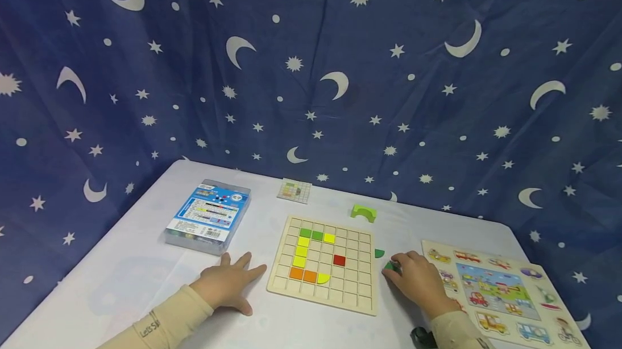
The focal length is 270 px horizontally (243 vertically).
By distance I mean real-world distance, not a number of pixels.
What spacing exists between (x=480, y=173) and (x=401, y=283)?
15.96 inches

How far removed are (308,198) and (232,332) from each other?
408 mm

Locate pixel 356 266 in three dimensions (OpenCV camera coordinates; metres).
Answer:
(0.101, 0.229, 0.610)

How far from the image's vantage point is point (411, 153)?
72.0 centimetres

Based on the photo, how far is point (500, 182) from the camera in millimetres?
750

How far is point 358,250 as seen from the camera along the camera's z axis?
64.7 centimetres

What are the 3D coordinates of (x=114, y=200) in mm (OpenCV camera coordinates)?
(-440, 64, 578)

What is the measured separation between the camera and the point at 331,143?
69.7 cm

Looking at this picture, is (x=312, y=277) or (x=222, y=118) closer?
(x=312, y=277)

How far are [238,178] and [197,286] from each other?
16.75 inches

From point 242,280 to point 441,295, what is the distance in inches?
14.25

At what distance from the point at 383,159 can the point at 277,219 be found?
0.332 meters

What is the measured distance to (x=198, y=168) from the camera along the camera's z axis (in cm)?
78.5

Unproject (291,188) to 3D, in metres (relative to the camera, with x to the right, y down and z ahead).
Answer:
(-0.057, 0.044, 0.787)

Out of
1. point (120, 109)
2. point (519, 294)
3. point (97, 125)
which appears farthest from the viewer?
point (519, 294)

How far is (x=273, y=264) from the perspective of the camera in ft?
1.882

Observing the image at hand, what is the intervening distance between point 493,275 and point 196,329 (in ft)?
2.180

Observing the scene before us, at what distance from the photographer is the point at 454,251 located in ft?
2.334

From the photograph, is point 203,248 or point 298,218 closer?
point 203,248

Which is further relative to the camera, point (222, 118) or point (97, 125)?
point (222, 118)

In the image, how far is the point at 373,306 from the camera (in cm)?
54.8

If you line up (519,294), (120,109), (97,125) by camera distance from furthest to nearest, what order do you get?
(519,294), (120,109), (97,125)

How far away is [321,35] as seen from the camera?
0.514 meters
